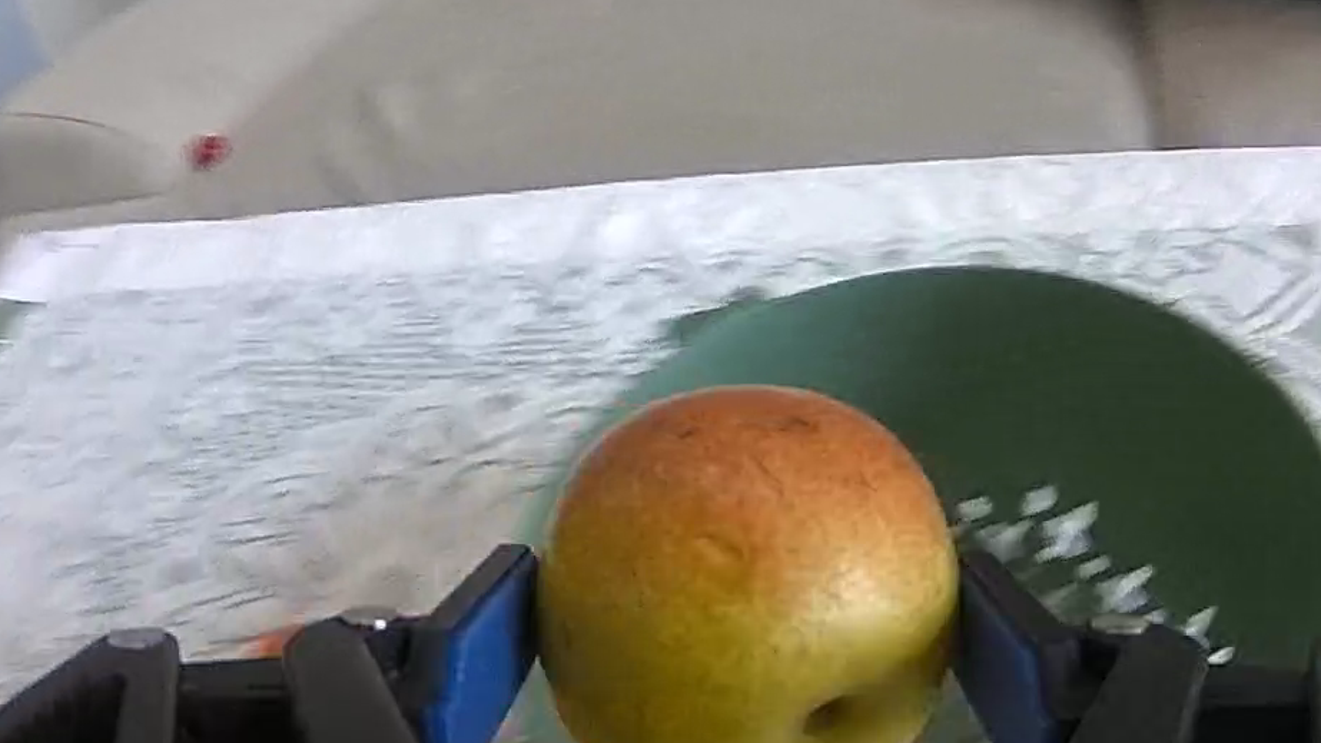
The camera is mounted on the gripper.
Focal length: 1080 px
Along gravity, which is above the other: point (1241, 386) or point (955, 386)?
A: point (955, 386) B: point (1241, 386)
B
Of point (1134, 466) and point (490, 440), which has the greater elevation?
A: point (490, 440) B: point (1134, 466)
B
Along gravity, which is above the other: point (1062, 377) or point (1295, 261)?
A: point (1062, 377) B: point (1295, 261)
A
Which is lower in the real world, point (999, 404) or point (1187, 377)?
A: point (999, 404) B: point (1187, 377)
A
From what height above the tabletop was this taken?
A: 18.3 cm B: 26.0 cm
B
